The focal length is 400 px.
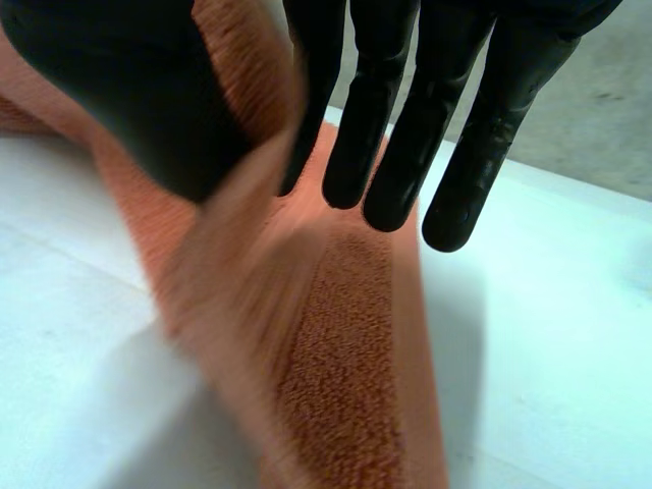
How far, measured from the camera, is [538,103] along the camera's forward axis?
535 millimetres

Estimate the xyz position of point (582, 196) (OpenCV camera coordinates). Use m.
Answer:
(0.292, -0.051, 0.447)

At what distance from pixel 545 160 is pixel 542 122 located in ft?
0.170

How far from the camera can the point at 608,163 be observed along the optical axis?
1.739 ft

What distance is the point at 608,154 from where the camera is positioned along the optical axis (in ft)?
1.729

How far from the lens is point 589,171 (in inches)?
21.32

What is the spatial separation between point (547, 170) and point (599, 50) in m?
0.155

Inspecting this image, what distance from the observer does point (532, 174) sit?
499 mm

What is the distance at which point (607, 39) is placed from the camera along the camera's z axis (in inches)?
19.13

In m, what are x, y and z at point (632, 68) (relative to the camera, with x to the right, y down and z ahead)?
(0.379, -0.211, 0.487)

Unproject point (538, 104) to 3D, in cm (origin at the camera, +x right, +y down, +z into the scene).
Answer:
(29.0, -18.4, 53.5)

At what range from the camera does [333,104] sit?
63.7cm

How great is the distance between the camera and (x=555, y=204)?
365 mm

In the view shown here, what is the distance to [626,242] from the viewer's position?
0.995 feet
